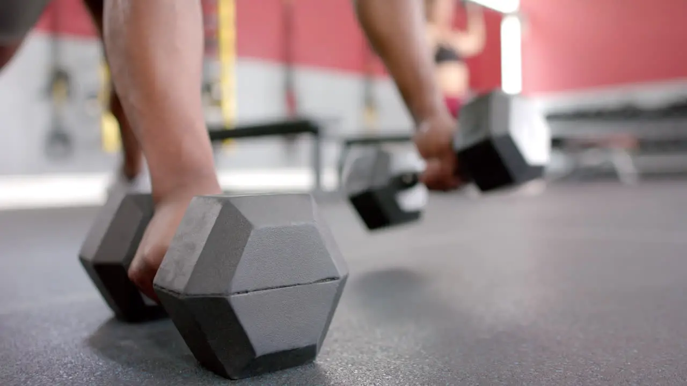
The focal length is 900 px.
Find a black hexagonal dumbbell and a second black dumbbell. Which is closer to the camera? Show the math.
Black hexagonal dumbbell: at (251, 281), depth ≈ 69.7 cm
Second black dumbbell: at (480, 154), depth ≈ 110.4 cm
Comparison: 69.7 < 110.4
Closer: black hexagonal dumbbell
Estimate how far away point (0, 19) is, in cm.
104.4
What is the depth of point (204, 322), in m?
0.701
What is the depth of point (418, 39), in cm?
117.0
